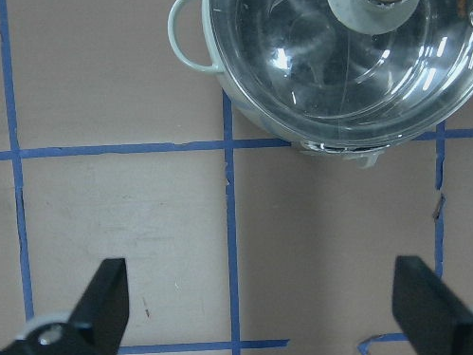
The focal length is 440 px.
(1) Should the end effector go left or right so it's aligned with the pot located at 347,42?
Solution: right
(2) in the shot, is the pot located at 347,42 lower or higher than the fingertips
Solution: higher
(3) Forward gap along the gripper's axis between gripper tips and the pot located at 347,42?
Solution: 12.0 in
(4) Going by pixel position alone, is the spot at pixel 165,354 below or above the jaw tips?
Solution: below
